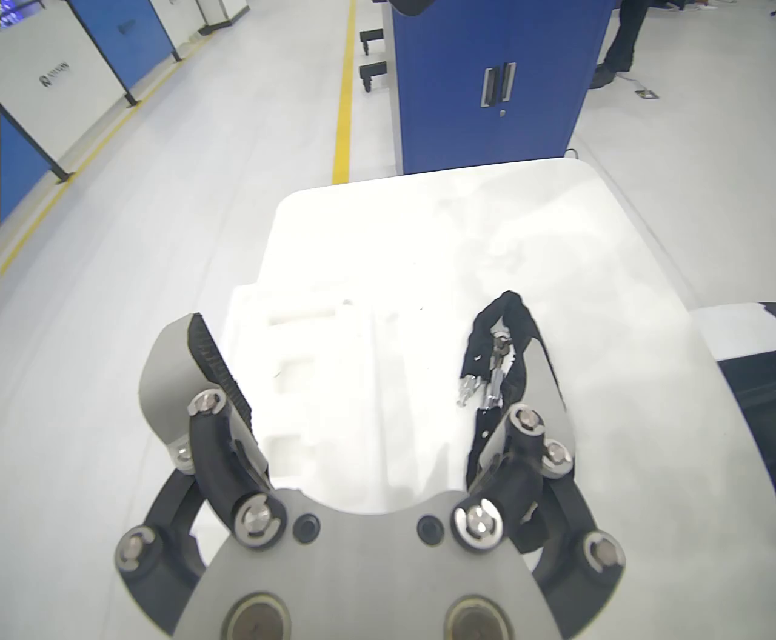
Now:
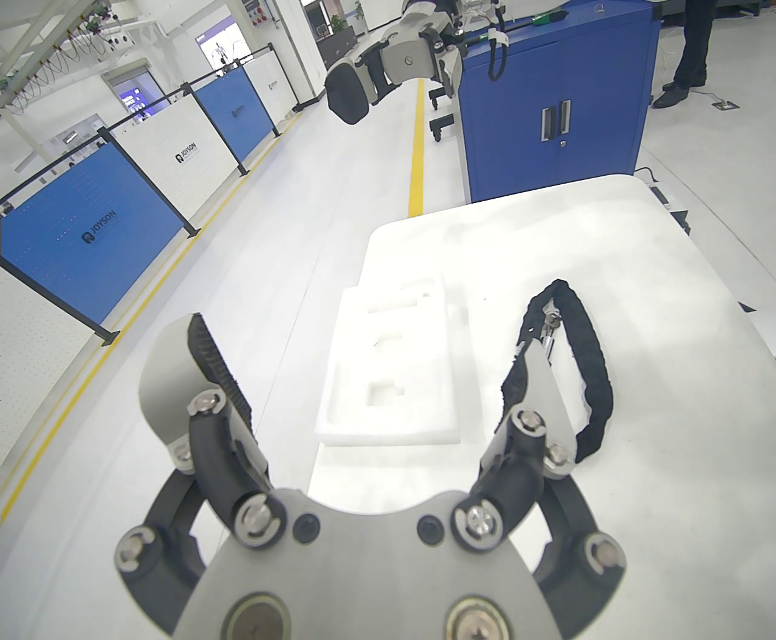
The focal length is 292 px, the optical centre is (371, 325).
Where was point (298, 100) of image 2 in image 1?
[206, 21]
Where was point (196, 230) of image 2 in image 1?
[68, 174]
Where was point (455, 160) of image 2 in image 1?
[387, 117]
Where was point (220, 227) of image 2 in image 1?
[99, 171]
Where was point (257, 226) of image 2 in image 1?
[147, 172]
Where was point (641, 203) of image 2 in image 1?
[593, 198]
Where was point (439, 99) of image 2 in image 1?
[371, 43]
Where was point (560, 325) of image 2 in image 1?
[510, 350]
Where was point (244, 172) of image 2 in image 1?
[132, 102]
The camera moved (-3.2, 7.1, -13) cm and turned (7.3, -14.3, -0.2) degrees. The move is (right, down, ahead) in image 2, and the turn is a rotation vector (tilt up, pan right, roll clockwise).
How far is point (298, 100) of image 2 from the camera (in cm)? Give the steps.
In image 1: (206, 21)
Lens distortion: too large to triangulate
Depth ≈ 519.5 cm
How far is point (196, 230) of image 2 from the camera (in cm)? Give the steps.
In image 1: (68, 174)
Lens distortion: too large to triangulate
Depth ≈ 322.1 cm
